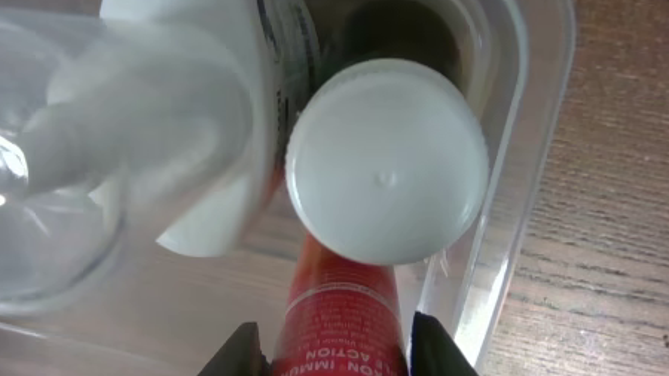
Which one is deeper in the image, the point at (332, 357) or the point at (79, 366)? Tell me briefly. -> Looks like the point at (79, 366).
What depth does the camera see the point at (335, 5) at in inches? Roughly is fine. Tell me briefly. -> The camera is 7 inches from the point at (335, 5).
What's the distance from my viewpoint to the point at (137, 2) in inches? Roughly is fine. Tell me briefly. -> That's 3 inches.
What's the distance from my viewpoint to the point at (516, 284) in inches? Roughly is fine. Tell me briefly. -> 8 inches, roughly.
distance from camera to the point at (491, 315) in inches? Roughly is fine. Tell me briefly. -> About 8 inches.
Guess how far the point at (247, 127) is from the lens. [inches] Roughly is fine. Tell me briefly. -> 3 inches, roughly.
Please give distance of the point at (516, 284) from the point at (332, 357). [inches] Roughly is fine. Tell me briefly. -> Approximately 6 inches.
